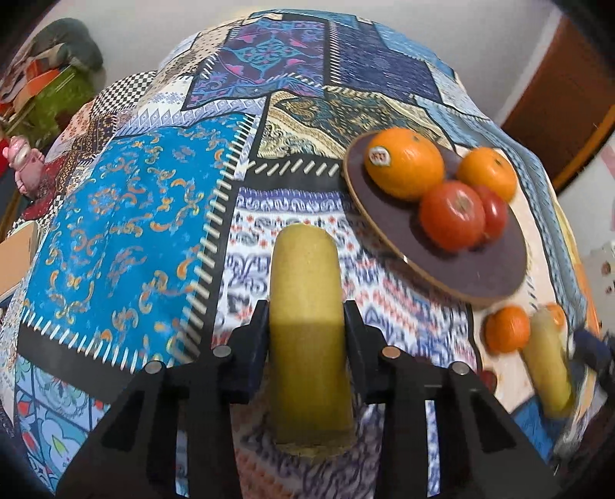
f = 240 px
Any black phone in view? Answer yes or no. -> No
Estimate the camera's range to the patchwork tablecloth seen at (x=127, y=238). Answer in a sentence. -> The camera is separated from the patchwork tablecloth seen at (x=127, y=238) by 125 millimeters.
